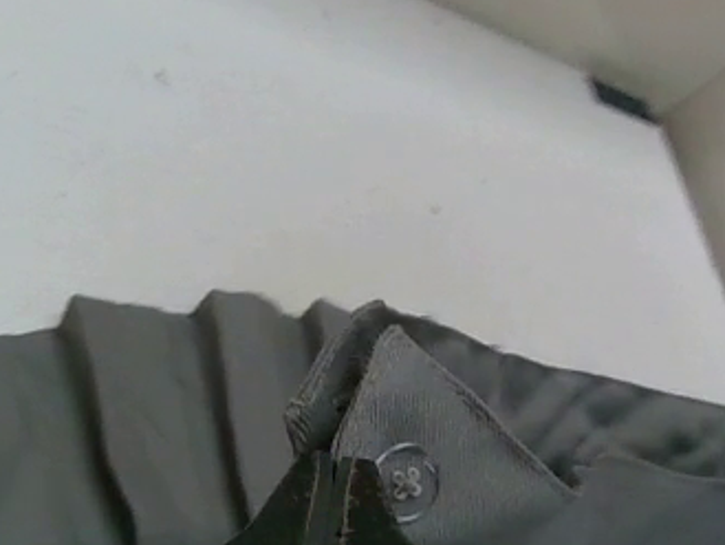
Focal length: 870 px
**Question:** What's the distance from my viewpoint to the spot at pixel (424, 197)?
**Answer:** Roughly 61.0cm.

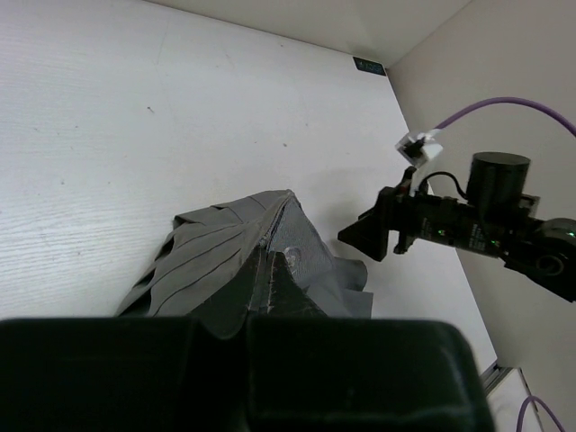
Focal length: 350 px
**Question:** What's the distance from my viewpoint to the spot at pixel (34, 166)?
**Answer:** Roughly 33.8cm.

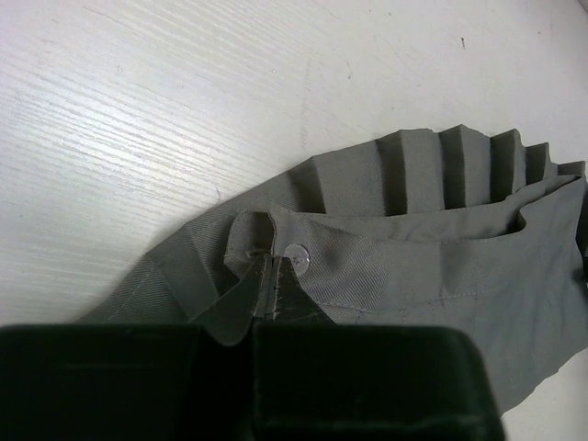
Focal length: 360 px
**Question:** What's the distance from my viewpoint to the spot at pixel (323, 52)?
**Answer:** Roughly 22.9cm.

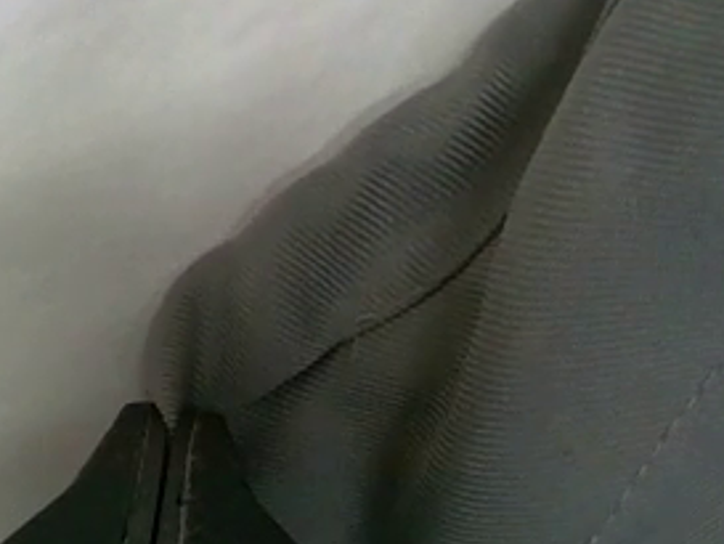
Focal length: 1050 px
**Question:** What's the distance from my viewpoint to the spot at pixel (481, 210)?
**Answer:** Roughly 15.8cm.

